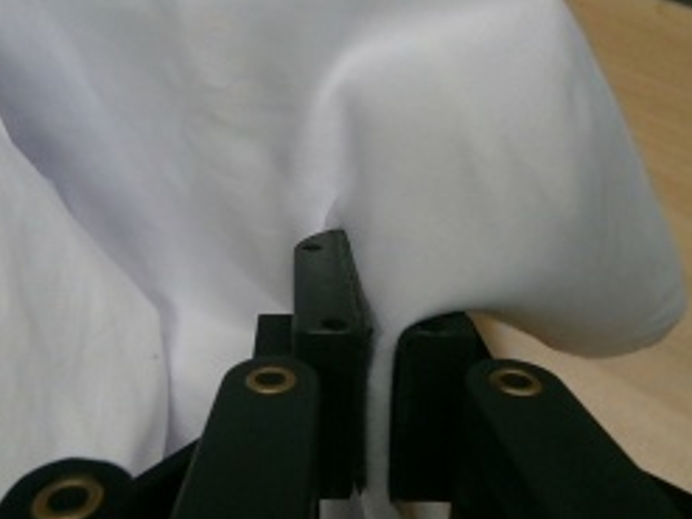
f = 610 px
In the real scene, the point at <609, 68> and the point at <623, 413> are separated by 149 millimeters, point to point.
A straight line from the point at <668, 399> to the point at <668, 416> would be 6 millimeters long.
In this photo, of the point at <572, 416> and the point at <609, 68>, the more distant one is the point at <609, 68>.
Going straight from the point at <572, 416> to the point at <690, 309> covers 180 millimeters.
